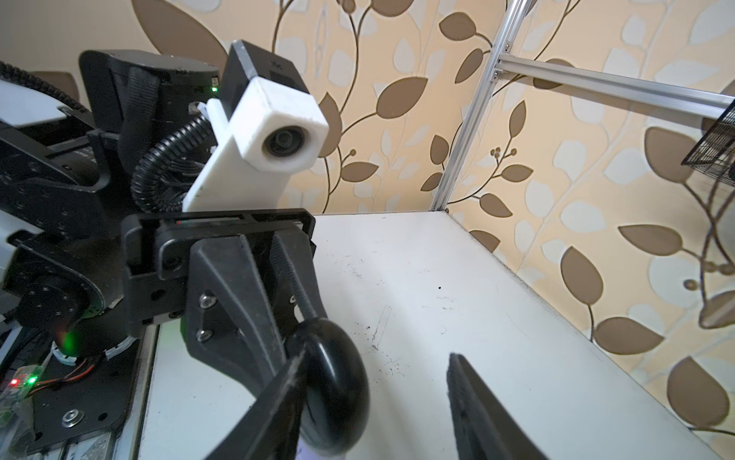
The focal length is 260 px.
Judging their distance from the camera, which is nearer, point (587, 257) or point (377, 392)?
point (377, 392)

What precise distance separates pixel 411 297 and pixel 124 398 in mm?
394

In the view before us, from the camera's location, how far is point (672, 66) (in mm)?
440

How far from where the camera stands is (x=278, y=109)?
100mm

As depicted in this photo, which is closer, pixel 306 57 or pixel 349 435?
pixel 349 435

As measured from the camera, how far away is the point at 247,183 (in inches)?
5.46

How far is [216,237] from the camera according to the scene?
0.419ft

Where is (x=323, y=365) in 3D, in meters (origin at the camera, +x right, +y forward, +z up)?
(-0.021, 0.101, -0.052)

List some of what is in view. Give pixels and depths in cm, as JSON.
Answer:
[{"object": "black case", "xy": [338, 382], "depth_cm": 10.0}]

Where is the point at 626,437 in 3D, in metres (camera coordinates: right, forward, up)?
(0.361, 0.374, -0.293)

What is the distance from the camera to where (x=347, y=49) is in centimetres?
53.6

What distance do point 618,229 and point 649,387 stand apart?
0.276 m

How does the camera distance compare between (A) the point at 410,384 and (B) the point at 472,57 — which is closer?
(A) the point at 410,384

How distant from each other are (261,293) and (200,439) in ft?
0.815

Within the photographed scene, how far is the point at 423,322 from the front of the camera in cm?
44.8

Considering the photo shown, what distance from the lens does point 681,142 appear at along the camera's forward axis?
432 millimetres

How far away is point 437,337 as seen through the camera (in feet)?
1.411

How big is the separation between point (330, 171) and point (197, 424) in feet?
1.701
